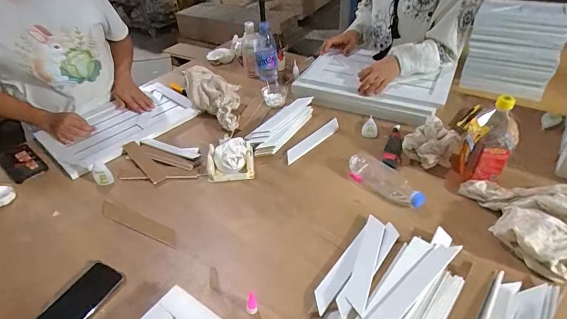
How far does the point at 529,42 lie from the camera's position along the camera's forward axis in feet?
6.178

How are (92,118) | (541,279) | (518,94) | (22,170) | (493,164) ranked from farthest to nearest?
(518,94) > (92,118) > (22,170) > (493,164) > (541,279)

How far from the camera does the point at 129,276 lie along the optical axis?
2.101 ft

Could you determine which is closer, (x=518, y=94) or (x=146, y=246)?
(x=146, y=246)

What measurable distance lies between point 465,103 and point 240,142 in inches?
26.78

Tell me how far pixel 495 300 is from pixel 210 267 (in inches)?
19.44

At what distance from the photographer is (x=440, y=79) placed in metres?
1.042

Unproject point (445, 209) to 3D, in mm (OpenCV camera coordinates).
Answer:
(345, 106, 738)

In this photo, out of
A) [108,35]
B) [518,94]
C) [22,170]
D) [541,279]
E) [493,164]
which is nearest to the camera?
[541,279]

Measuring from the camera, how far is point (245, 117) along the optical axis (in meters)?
1.052

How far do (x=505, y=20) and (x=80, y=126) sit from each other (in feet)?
7.145

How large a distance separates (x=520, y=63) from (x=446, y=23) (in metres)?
1.258

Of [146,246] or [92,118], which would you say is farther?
[92,118]

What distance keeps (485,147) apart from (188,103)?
0.838 m

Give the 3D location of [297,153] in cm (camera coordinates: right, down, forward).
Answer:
(3.7, -1.5, 92.1)

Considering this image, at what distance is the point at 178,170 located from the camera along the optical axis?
87.4 cm

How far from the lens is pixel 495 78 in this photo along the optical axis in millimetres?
2049

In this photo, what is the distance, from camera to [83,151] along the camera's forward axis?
0.956 metres

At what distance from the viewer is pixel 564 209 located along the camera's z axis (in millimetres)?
615

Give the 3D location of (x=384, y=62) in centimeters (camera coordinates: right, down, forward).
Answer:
(30.3, -29.0, 103.1)

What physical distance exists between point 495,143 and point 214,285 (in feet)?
2.055

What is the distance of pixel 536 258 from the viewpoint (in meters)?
0.589

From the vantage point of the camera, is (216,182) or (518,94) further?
(518,94)
